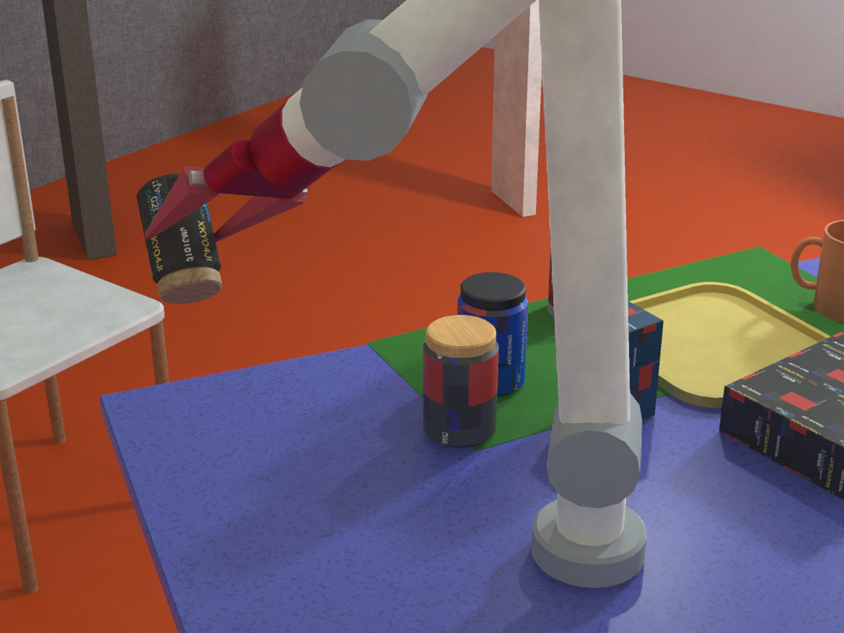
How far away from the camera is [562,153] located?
3.454 feet

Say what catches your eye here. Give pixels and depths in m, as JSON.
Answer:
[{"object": "jar", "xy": [460, 380], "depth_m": 1.385}]

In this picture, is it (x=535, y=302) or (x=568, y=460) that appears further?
(x=535, y=302)

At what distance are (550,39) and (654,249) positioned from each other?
117.16 inches

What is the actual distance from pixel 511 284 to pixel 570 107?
1.606ft

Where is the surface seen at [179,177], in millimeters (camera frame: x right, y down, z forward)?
(-201, -115, 1072)

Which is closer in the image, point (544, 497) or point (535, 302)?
point (544, 497)

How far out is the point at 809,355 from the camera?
149.4 centimetres

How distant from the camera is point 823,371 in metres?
1.461

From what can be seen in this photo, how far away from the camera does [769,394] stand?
1.417 meters

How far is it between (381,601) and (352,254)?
2.739m

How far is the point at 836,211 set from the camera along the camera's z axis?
4.194m

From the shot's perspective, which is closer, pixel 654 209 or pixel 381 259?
pixel 381 259

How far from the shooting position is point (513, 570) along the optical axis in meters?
1.241

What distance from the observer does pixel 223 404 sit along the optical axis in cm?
151.7

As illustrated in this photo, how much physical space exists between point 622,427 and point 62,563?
1725 millimetres

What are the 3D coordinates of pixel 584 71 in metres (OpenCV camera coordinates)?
(0.128, -0.192, 1.014)

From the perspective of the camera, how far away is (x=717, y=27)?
205.02 inches
